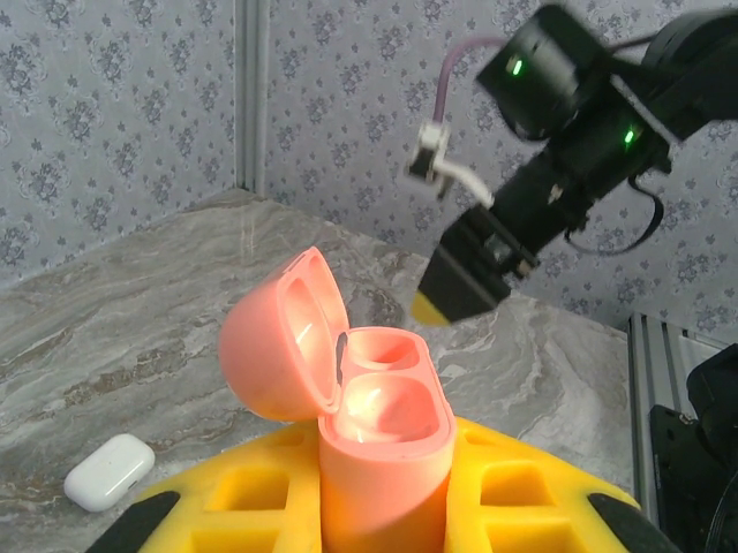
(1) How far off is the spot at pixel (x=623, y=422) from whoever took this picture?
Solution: Depth: 0.507 meters.
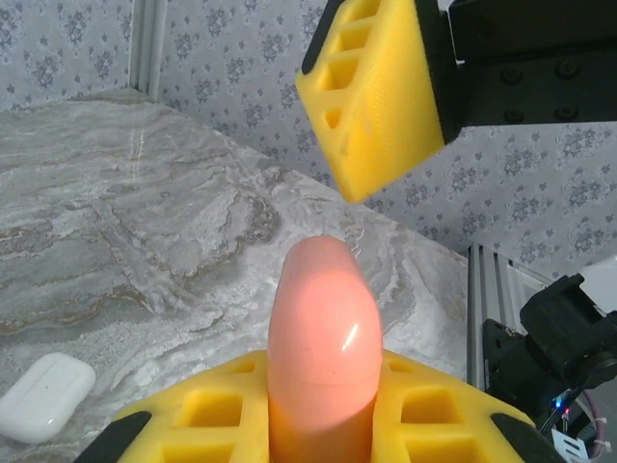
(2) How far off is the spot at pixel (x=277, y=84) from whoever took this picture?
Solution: Depth: 0.697 meters.
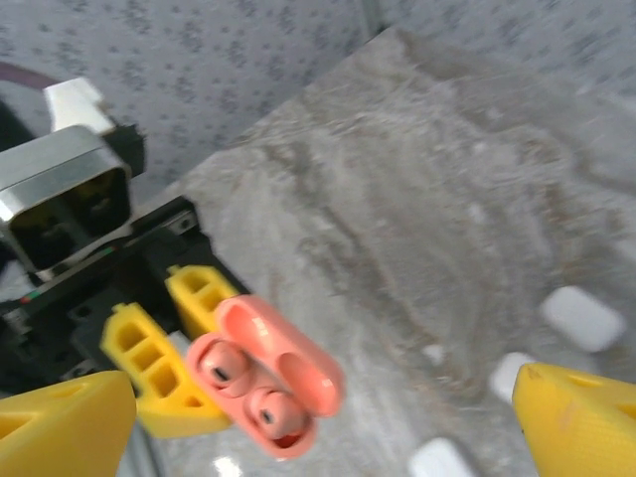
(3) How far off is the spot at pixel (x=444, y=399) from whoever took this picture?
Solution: Depth: 0.359 meters.
